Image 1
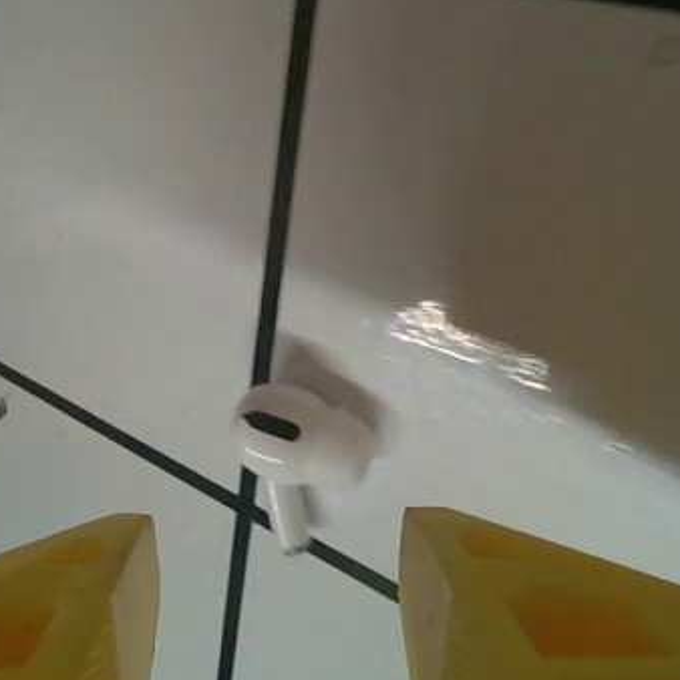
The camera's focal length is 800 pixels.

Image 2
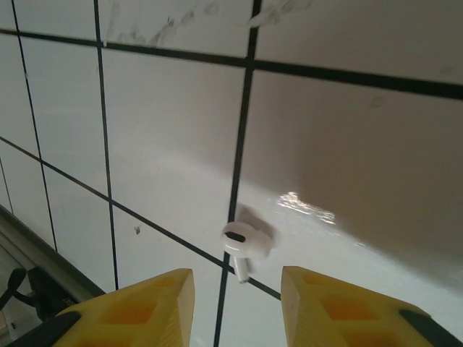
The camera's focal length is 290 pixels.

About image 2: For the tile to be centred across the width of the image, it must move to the right.
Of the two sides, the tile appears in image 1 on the left.
